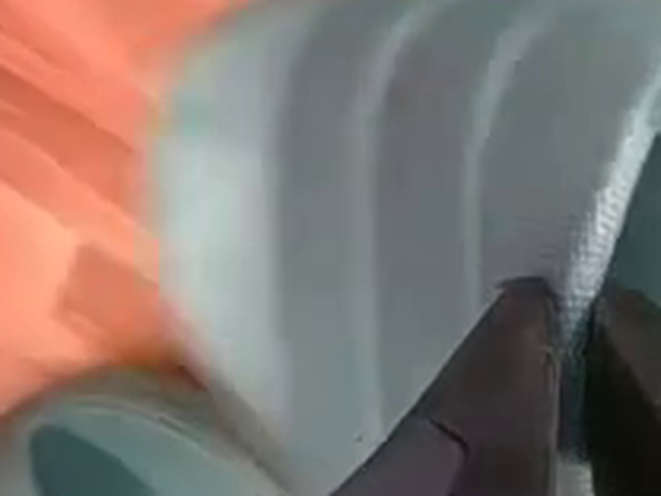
What's the camera's distance to the spot at pixel (519,354)? (Unit: centimeters) Return JSON.
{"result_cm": 8.5}
Depth reading at the spot at pixel (58,166)? (Unit: centimeters) Return JSON.
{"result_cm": 30.8}
Is the gap between the camera and the spot at pixel (103,465) smaller than 70 cm? Return JSON.
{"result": true}
